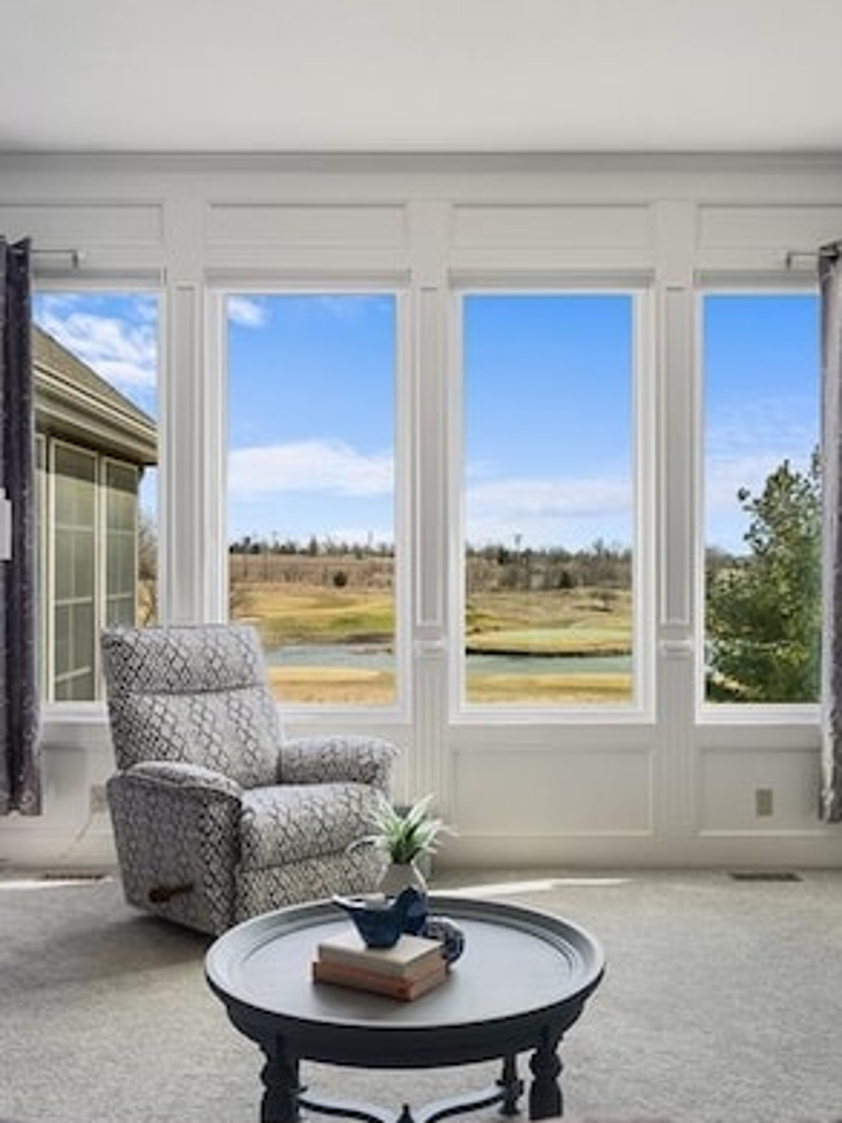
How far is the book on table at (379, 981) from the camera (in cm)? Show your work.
Edges: (312, 977), (446, 980)
True span ≈ 26.8 cm
Span in the image = sqrt((446 - 312)^2 + (980 - 977)^2) = 134 px
Focal length ≈ 1170 px
Depth = focal length * true span / span in the image = 1170 * 26.8 / 134 = 234.0 cm
